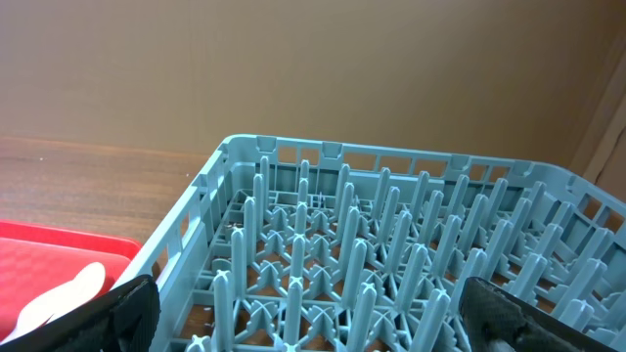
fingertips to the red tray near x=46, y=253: 0.383 m
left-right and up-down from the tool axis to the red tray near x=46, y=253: left by 0.289 m, then down by 0.149 m
